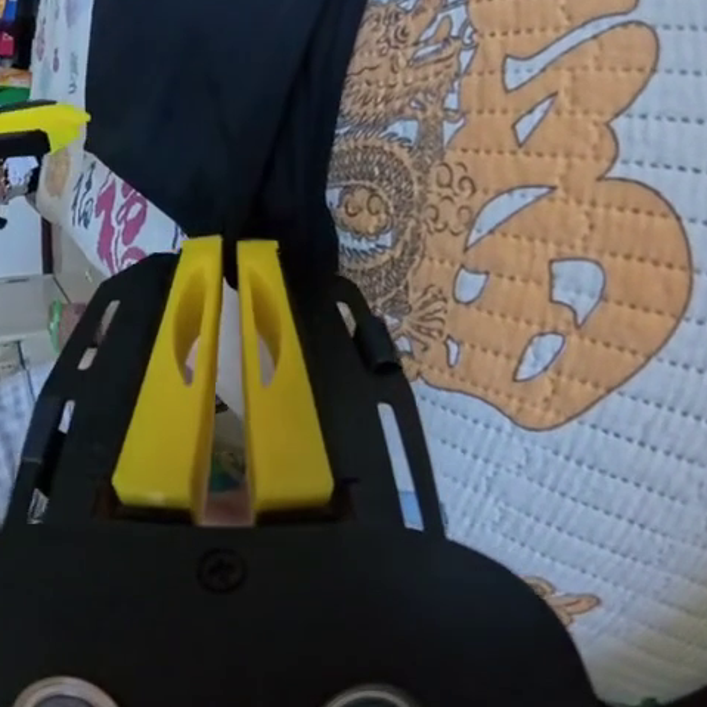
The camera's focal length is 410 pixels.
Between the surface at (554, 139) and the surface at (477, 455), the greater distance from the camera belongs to the surface at (477, 455).
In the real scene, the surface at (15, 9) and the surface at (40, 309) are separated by 191.7 centimeters, point to point.
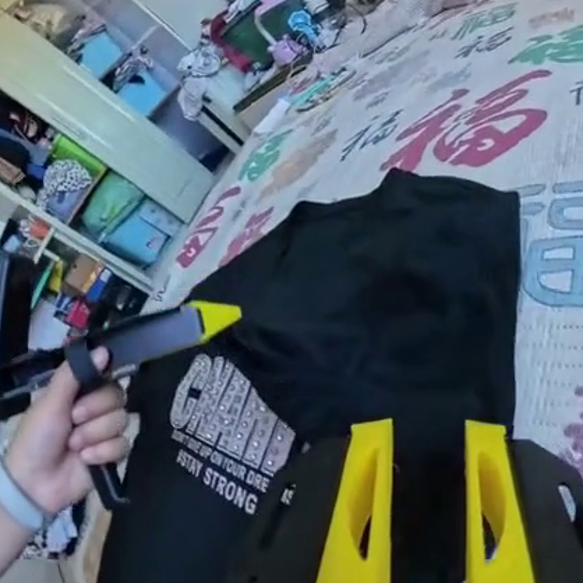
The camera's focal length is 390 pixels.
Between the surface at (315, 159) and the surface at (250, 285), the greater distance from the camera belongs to the surface at (315, 159).
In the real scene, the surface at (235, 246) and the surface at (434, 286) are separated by 48.7 centimeters, point to point.
